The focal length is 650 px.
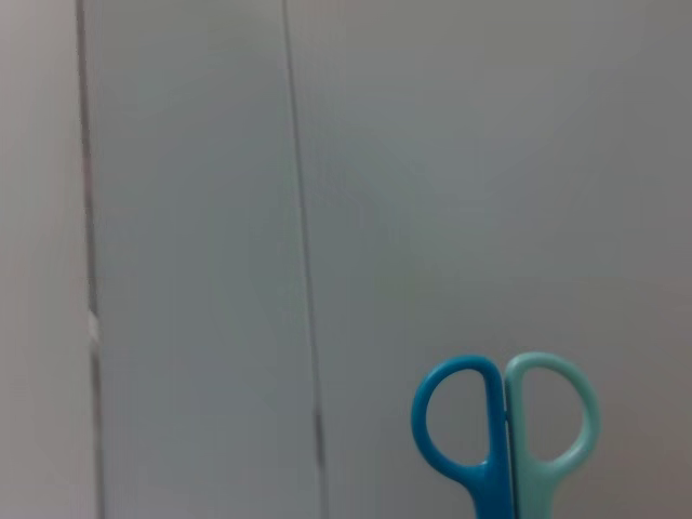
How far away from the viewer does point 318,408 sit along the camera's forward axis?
553mm

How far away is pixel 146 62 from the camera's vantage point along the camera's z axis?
74.8 centimetres

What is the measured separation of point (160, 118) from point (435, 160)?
1.242 ft

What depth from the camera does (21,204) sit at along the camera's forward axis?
0.788 meters

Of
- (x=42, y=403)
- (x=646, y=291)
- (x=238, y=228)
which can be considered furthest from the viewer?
(x=42, y=403)

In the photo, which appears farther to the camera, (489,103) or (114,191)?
(114,191)

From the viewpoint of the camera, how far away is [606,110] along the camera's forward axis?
15.57 inches

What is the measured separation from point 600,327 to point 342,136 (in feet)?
0.842

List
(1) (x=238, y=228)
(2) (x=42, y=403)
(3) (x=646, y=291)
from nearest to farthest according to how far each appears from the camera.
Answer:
(3) (x=646, y=291)
(1) (x=238, y=228)
(2) (x=42, y=403)

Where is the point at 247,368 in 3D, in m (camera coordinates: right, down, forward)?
(-0.100, 0.101, 0.617)

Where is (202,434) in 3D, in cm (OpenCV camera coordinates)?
(-15.1, 17.5, 66.2)

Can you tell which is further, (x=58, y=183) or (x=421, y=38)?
(x=58, y=183)

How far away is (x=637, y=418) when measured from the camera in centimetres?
38.0

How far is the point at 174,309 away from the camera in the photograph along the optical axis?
70.1 centimetres

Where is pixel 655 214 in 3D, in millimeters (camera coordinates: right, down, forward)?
(172, -26, 376)

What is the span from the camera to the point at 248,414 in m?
0.615

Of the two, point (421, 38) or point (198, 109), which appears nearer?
point (421, 38)

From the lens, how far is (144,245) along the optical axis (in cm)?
74.3

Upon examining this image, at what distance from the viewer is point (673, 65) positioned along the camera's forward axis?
37.9 centimetres

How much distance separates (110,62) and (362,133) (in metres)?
0.430

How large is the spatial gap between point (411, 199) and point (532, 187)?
0.320ft

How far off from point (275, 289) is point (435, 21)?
264mm

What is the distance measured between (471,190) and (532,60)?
0.304ft
